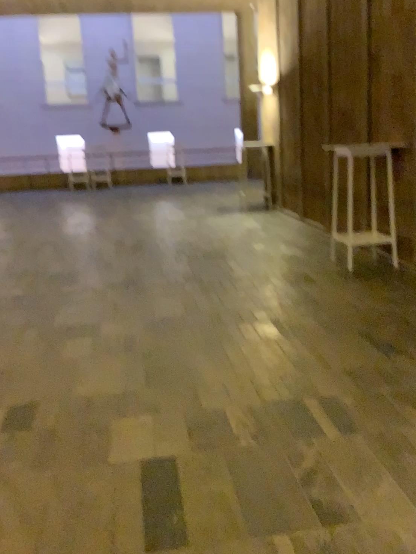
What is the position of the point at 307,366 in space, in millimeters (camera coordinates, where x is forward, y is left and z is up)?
(3602, -592, -529)

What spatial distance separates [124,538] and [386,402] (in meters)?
1.53

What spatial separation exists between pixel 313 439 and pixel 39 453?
1233 millimetres

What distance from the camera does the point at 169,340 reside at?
4.15 metres

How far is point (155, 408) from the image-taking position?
3162mm

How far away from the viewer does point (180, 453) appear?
2705 millimetres

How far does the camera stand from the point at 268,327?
14.2 feet

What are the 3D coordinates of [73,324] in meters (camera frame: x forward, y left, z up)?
(4.61, 1.01, -0.35)

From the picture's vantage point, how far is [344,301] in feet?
15.9

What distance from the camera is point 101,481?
2518mm

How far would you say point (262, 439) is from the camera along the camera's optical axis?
279 cm

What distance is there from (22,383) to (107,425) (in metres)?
0.83

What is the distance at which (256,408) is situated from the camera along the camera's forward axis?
3106mm

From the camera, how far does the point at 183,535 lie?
7.07 feet

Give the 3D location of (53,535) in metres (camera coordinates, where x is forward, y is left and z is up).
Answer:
(2.20, 0.55, -0.91)
